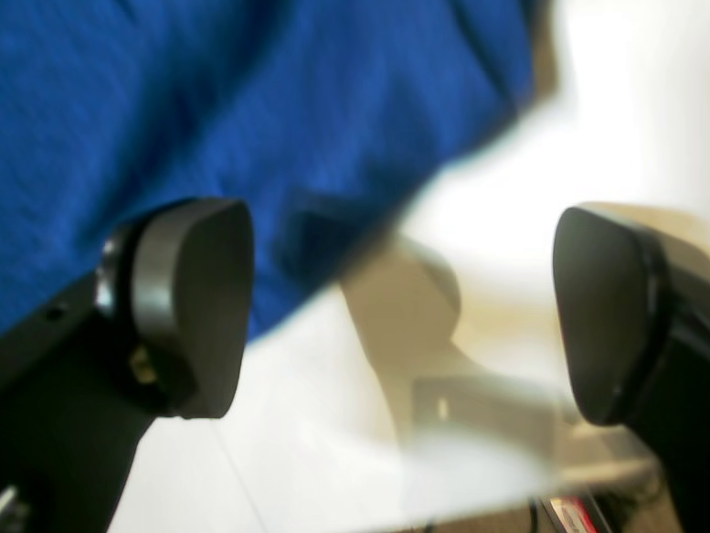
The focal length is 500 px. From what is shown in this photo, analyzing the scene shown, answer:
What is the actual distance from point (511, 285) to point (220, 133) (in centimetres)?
9.8

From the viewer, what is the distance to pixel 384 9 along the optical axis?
122mm

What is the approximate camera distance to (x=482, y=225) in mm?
119

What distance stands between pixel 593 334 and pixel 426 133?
6.5 cm

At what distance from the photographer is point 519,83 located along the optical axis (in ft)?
0.354

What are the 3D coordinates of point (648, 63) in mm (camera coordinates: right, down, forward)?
(57, -39, 94)

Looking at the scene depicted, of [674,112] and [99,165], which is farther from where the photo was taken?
[99,165]

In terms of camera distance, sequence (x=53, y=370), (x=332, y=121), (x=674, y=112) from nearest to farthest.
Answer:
(x=53, y=370) → (x=674, y=112) → (x=332, y=121)

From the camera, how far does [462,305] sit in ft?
0.412

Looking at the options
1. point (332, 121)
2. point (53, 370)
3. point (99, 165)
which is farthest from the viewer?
point (99, 165)

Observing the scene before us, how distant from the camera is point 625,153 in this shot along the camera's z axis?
0.324 ft

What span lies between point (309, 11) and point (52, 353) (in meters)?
0.105

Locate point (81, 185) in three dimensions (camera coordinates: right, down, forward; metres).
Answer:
(-0.102, -0.030, 0.198)

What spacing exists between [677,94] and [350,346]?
101 millimetres

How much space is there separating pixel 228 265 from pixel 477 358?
0.223 ft

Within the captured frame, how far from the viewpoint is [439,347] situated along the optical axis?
0.132m

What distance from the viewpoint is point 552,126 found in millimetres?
106

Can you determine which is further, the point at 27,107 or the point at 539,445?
the point at 27,107

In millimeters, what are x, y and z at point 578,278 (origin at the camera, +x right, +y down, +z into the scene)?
(40, 2, 85)

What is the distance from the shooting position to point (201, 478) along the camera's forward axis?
200mm

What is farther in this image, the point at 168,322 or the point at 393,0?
the point at 393,0

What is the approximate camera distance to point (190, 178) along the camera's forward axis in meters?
0.169
